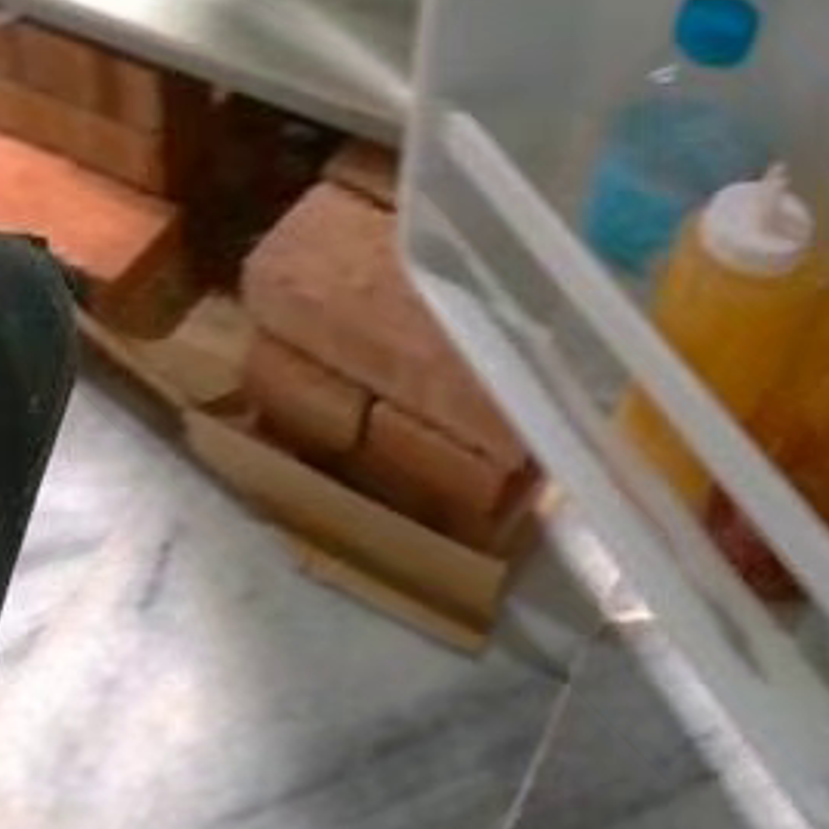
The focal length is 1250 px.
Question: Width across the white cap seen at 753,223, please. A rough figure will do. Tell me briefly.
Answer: My estimate is 37 millimeters.

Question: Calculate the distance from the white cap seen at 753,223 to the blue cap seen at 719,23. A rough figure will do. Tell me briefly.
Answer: About 76 millimeters apart.

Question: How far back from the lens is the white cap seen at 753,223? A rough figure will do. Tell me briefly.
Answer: Its depth is about 468 millimeters.

